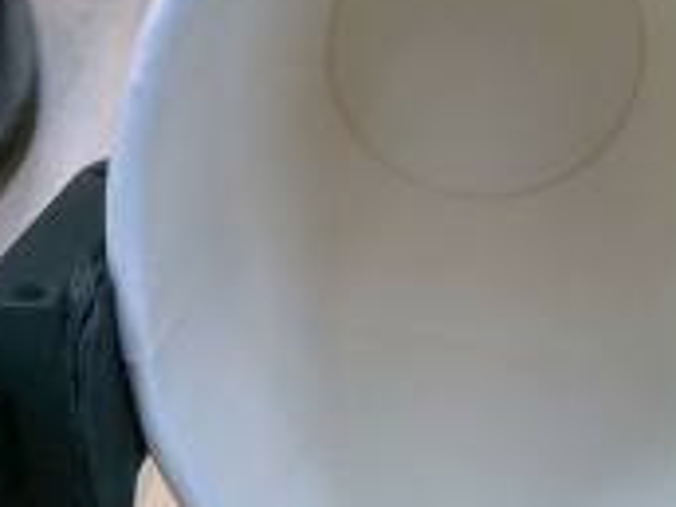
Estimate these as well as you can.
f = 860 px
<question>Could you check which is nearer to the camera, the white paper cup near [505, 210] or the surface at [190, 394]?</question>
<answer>The surface at [190, 394]</answer>
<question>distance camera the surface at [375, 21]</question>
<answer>113 mm</answer>
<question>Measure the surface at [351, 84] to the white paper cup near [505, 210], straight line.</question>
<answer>29 mm</answer>
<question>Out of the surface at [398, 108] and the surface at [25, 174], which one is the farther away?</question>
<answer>The surface at [25, 174]</answer>
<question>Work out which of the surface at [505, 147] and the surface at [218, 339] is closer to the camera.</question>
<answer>The surface at [218, 339]</answer>
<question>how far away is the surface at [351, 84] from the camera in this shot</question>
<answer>119 mm</answer>
